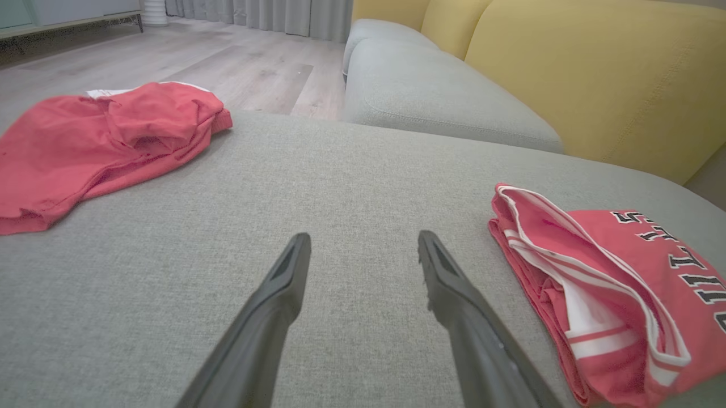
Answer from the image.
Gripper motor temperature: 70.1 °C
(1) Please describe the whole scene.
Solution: A gripper with two dark fingers is held over a grey sofa seat, with a crumpled red garment on the left and a folded red one on the right. The sofa has yellow backrests, and behind it there is a pale wooden floor, with a grey curtain and part of a low cabinet at the far side.
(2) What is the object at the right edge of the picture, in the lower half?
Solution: It is a folded red garment with white stripes and dark lettering outlined in white.
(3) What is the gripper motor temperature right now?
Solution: 70.1 °C
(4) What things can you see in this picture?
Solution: I can see two pieces of red clothing, a grey and yellow sofa, a wooden floor, part of a cabinet, a curtain and the two dark fingers of a gripper.
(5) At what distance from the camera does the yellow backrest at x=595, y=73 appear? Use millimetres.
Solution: 688mm
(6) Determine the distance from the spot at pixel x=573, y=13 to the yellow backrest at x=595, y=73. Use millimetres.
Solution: 274mm
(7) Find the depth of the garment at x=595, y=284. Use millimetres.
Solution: 181mm
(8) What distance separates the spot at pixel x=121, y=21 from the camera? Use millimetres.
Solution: 2334mm
